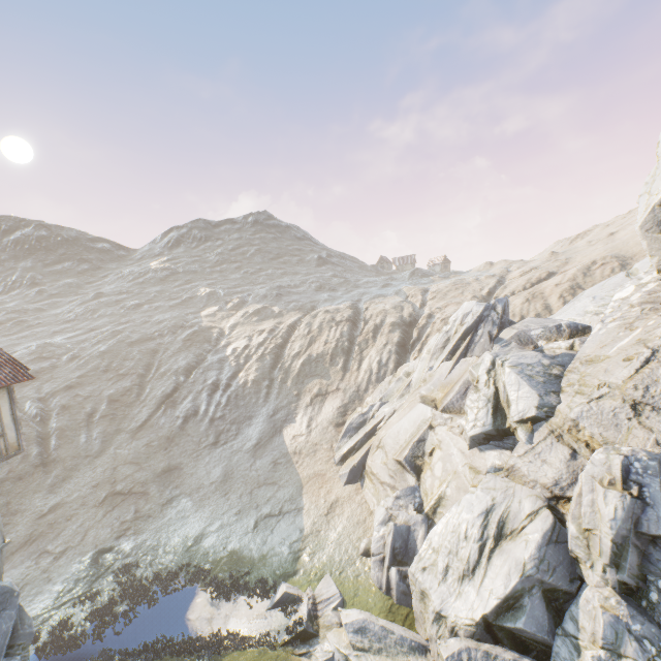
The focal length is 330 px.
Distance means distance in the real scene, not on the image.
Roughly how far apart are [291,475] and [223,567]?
301 inches

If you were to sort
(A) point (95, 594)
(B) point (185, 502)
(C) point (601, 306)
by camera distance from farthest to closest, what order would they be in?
(B) point (185, 502) → (C) point (601, 306) → (A) point (95, 594)

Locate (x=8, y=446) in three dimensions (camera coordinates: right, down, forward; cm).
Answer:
(-1305, 471, 1341)

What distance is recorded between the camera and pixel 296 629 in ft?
45.8

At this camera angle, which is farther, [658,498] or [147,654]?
[147,654]

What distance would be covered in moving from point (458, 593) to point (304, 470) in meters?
15.3

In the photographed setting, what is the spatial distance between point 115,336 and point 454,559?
53.6m

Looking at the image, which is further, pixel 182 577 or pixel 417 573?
pixel 182 577

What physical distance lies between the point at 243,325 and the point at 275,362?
48.6 feet

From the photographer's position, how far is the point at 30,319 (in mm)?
60781

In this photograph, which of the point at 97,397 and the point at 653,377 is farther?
the point at 97,397

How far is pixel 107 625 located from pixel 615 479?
23.2m

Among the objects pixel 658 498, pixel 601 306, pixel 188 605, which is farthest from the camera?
pixel 601 306

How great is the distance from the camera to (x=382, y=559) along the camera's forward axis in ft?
53.7

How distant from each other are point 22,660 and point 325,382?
2673cm

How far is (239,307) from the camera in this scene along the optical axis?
6147cm

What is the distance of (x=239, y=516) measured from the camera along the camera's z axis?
2258 cm

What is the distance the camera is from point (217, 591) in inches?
682

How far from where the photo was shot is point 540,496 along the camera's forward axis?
1288cm

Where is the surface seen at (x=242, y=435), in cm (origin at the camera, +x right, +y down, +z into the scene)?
(-832, 988, 3116)

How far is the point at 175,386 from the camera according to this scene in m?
38.2

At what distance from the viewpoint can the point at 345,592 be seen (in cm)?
1573

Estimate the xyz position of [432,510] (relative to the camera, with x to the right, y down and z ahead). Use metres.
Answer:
(5.16, 9.13, 16.75)
